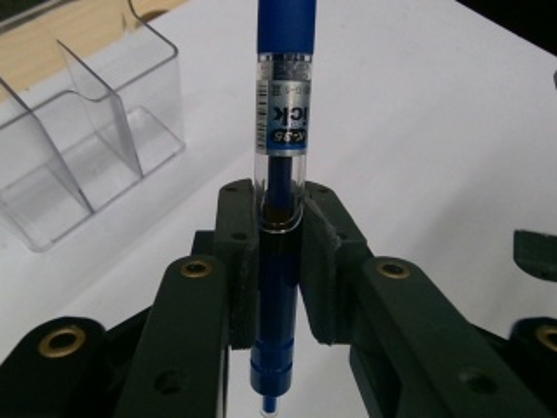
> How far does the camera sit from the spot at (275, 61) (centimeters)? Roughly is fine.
~9 centimeters
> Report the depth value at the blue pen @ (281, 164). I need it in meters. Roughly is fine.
~0.10 meters
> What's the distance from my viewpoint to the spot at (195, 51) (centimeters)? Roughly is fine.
~33 centimeters
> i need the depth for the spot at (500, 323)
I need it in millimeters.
~254 millimeters
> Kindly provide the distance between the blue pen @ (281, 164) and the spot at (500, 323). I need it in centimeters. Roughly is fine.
~23 centimeters
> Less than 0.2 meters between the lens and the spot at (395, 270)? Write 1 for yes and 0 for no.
1
